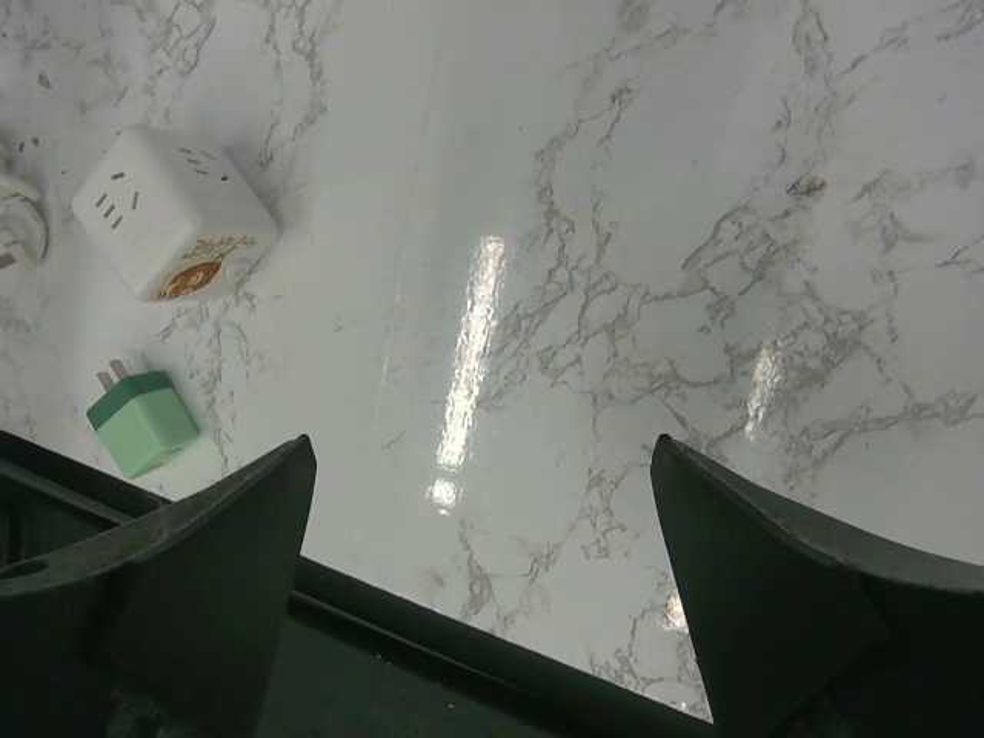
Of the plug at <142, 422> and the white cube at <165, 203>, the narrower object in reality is the plug.
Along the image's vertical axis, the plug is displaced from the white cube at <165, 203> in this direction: down.
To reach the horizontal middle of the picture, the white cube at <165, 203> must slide right.
